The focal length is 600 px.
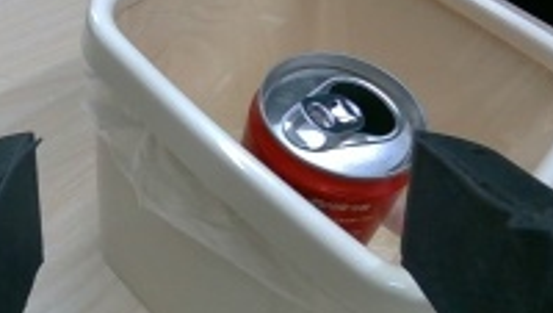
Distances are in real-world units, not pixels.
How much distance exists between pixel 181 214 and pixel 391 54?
0.510 ft

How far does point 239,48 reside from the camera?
31.6cm

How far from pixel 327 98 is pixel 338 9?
0.426ft

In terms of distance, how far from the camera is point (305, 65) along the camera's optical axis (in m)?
0.207

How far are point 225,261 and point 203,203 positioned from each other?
29mm

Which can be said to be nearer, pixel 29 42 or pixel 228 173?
pixel 228 173

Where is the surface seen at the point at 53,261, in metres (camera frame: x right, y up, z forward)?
(-0.115, -0.055, 0.299)

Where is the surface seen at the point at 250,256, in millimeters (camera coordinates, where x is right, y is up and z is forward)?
(-9, -32, 199)

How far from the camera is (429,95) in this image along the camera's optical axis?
30.9 centimetres

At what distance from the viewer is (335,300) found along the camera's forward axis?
18.3cm

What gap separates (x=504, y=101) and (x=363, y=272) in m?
0.152

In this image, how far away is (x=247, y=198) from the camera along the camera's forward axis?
0.178 meters

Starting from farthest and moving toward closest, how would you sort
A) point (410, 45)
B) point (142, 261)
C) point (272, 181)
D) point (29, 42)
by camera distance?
point (29, 42)
point (410, 45)
point (142, 261)
point (272, 181)

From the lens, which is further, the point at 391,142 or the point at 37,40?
the point at 37,40

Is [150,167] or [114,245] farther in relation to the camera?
[114,245]

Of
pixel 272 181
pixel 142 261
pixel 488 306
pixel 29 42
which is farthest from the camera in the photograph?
pixel 29 42

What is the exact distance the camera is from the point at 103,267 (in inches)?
12.02

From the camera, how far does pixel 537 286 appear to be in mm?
76

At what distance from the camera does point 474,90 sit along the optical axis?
0.294 metres

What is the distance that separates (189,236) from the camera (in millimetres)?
223

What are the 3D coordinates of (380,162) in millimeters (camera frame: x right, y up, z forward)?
(30, -1, 189)

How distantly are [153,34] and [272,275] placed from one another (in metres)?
0.116

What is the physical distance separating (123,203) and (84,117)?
13.1cm
